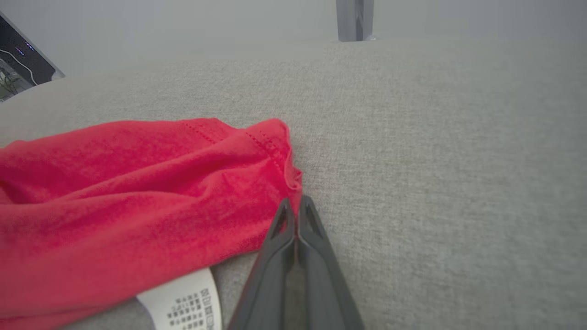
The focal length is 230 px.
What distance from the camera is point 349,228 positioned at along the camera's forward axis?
93mm

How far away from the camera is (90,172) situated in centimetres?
12.4

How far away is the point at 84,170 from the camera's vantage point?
0.407ft

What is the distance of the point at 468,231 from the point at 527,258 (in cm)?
1.9

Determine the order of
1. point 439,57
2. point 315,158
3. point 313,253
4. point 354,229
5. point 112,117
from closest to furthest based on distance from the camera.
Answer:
point 313,253, point 354,229, point 315,158, point 439,57, point 112,117

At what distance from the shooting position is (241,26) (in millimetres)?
495

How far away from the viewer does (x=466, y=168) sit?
0.098 meters

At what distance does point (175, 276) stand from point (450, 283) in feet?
0.333

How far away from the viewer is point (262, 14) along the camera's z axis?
46.5 cm

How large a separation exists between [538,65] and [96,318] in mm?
274

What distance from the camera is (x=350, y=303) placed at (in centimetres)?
5.6

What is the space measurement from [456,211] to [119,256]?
136 millimetres

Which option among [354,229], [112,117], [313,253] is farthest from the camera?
[112,117]

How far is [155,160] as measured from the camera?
12.9 centimetres

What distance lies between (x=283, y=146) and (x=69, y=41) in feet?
3.159

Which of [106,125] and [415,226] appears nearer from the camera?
[415,226]

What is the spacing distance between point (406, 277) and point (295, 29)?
0.531 metres

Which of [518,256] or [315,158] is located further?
[315,158]

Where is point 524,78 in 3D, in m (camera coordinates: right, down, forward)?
(0.139, -0.063, 0.127)

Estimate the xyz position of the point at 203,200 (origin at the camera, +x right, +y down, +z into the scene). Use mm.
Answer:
(-39, 8, 101)

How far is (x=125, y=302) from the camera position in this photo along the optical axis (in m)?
0.093

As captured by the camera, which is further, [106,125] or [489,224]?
[106,125]

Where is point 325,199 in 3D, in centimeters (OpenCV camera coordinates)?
(1.5, 0.7, 10.4)
